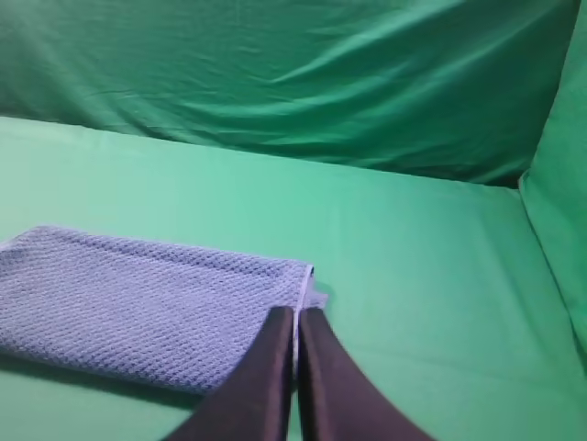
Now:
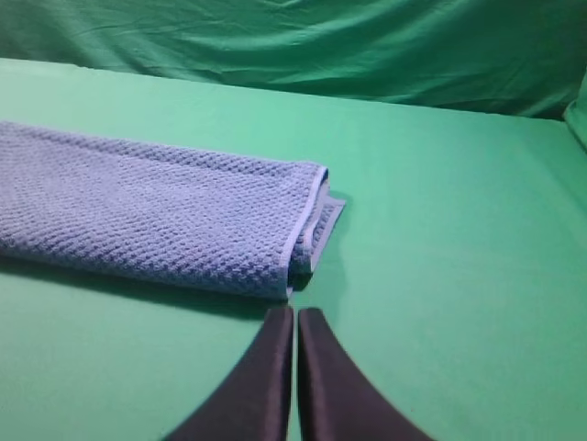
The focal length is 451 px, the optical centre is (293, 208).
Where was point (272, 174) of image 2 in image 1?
[268, 273]
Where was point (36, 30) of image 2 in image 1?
[42, 93]
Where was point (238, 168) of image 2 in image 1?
[240, 268]
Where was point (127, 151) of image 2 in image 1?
[145, 252]
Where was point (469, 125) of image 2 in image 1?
[436, 196]
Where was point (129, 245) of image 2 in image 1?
[159, 362]
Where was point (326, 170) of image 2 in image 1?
[312, 268]
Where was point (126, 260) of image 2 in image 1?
[157, 376]
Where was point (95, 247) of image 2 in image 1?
[133, 364]
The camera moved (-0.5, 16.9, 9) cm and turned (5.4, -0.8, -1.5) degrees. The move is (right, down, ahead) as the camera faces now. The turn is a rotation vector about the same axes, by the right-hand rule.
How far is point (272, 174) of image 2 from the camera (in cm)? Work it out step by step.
Same point in image 1: (268, 273)
Lens distortion: small
With the camera's turn undone = (268, 273) rotated by (-5.4, 0.8, 1.5) degrees = (272, 316)
Parallax in y = 316 - 174 = 142 px
Pixels from centre = 316 - 208 = 108 px
Depth = (focal length * move down - pixels from centre * move ahead) / parallax = (451 * 16.9 - 108 * 9) / 142 = (7621.9 - 972) / 142 = 6649.9 / 142 = 46.8 cm
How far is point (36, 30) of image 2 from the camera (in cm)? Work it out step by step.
Same point in image 1: (42, 93)
Lens distortion: small
With the camera's turn undone = (42, 93) rotated by (-5.4, 0.8, 1.5) degrees = (57, 132)
Parallax in y = 132 - 30 = 102 px
Pixels from centre = 132 - 208 = -76 px
Depth = (focal length * move down - pixels from centre * move ahead) / parallax = (451 * 16.9 - (-76) * 9) / 102 = (7621.9 - (-684)) / 102 = 8305.9 / 102 = 81.4 cm
